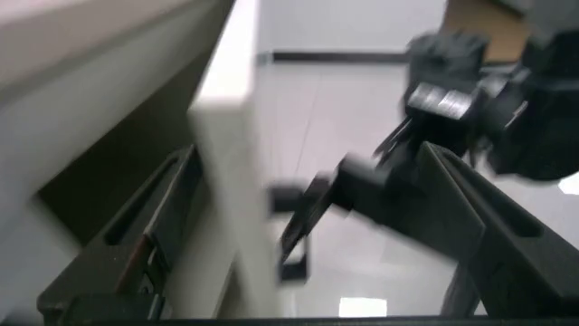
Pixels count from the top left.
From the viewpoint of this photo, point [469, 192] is 9.0cm away.
